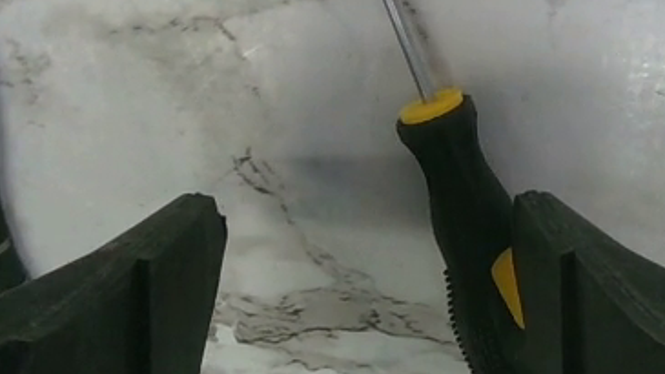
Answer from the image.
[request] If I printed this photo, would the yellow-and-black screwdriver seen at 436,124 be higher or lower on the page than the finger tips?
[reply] higher
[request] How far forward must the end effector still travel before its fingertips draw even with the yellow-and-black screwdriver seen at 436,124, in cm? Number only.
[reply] 1.6
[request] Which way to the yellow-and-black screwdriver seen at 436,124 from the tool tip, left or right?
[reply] right
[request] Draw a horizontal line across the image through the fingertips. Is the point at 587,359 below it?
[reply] yes
